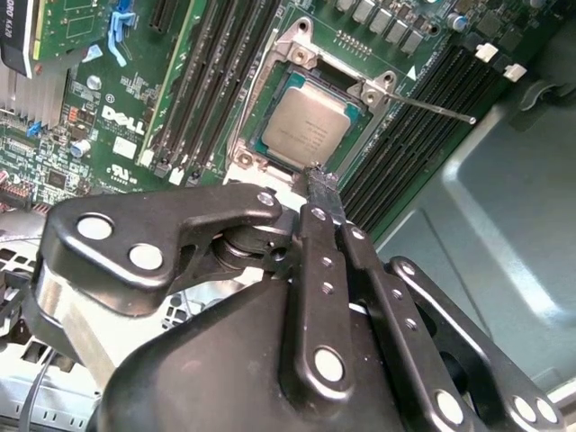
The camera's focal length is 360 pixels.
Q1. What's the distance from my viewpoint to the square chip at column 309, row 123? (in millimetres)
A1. I'd say 208 mm.

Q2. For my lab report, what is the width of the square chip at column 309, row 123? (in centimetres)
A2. I'd estimate 4.3 cm.

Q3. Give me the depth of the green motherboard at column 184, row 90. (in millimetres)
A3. It's about 202 mm away.

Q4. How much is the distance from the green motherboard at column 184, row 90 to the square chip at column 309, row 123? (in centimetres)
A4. Around 7.3 cm, point to point.

